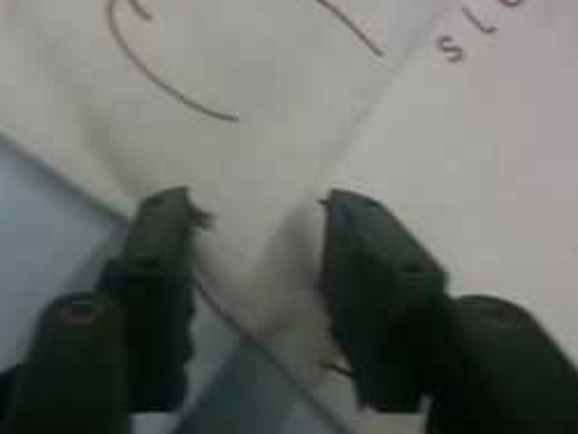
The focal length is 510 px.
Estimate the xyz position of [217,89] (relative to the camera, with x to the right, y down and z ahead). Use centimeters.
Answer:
(-1.8, -3.2, 12.5)

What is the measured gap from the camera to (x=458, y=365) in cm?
6.6

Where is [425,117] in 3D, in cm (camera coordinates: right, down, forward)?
(3.3, -2.5, 13.1)

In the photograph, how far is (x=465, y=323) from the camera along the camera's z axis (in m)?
0.070

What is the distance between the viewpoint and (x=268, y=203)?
116 millimetres

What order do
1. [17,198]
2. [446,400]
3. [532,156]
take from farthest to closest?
[532,156]
[17,198]
[446,400]

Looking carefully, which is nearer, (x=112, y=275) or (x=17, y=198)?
(x=112, y=275)

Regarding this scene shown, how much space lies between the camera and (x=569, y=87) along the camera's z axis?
5.60 inches

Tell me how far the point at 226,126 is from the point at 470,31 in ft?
0.241

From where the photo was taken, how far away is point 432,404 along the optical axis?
0.074 meters

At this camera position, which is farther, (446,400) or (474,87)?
(474,87)

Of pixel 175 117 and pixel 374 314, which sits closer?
pixel 374 314

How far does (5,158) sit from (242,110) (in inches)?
2.27

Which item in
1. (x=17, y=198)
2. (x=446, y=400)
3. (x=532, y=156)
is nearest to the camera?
(x=446, y=400)

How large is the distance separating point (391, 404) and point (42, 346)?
5.2 cm

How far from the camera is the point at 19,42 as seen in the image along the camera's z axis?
0.120 metres

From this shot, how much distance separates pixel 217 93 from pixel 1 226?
6.0 centimetres

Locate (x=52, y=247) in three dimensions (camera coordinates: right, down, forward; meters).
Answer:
(-0.052, 0.007, 0.104)

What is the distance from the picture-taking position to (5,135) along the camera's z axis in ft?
0.358

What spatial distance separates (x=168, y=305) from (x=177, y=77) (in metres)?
0.073

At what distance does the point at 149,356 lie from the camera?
0.072m

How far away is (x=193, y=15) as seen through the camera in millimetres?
133

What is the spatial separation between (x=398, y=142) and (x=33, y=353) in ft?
0.316
